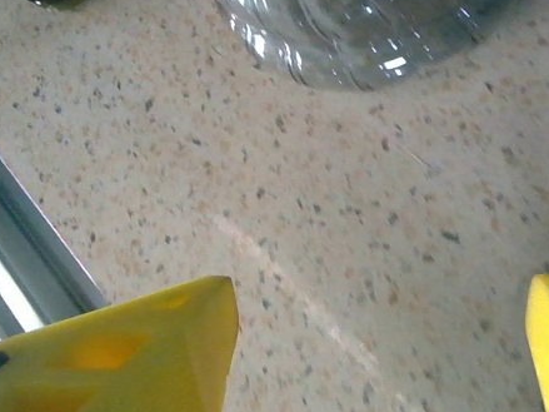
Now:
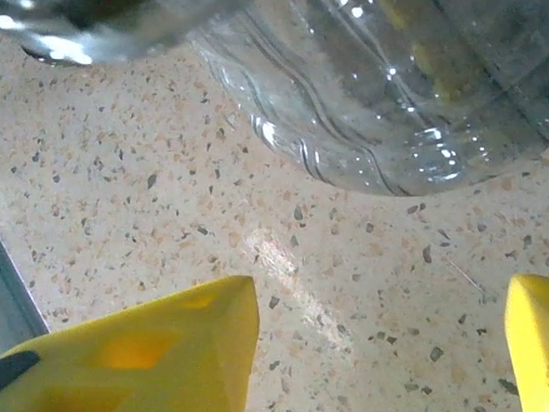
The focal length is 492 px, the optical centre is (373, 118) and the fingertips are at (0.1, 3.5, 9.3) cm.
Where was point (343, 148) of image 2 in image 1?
[320, 50]
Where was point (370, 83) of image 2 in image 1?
out of view
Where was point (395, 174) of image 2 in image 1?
[362, 72]
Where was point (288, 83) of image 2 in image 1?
out of view
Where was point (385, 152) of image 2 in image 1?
[355, 52]
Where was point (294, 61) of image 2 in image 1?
out of view
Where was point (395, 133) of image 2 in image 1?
[363, 35]
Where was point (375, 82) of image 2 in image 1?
out of view
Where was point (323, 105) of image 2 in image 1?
[307, 9]
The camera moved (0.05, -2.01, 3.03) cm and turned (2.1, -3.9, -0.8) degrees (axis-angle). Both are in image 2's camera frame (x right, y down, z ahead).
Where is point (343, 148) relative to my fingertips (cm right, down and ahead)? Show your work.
In image 1: (320, 50)
Lens distortion: small
Without the rotation = (320, 50) rotated by (-2.1, 3.9, 0.8) degrees = (355, 68)
Parallax in y = 68 - 148 = -80 px
Pixels from centre = 68 - 118 = -50 px
Depth = (focal length * move down - pixels from centre * move ahead) / parallax = (492 * (-2.01) - (-50) * 3.03) / (-80) = (-988.92 - (-151.5)) / (-80) = -837.42 / (-80) = 10.5 cm
Right of the camera = (x - centre x) * depth / focal length = (343 - 373) * 10.5 / 492 = -0.6 cm
Down from the camera = (y - centre y) * depth / focal length = (148 - 118) * 10.5 / 492 = 0.6 cm
Offset = (right, down, depth) - fingertips = (-0.6, 0.6, 10.5) - (0.1, 3.5, 9.3) = (-0.7, -2.9, 1.2) cm
If I closed now, would that point be between the fingertips? no
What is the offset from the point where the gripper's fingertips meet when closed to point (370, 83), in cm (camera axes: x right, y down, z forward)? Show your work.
In image 1: out of view, so can't triangulate
Depth ≈ 7.9 cm
Right of the camera = (x - centre x) * depth / focal length = (370 - 373) * 7.9 / 492 = 0.0 cm
Down from the camera = (y - centre y) * depth / focal length = (83 - 118) * 7.9 / 492 = -0.6 cm
Offset = (right, down, depth) - fingertips = (0.0, -0.6, 7.9) - (0.1, 3.5, 9.3) = (-0.1, -4.1, -1.4) cm
If I closed now, would that point be between the fingertips? no
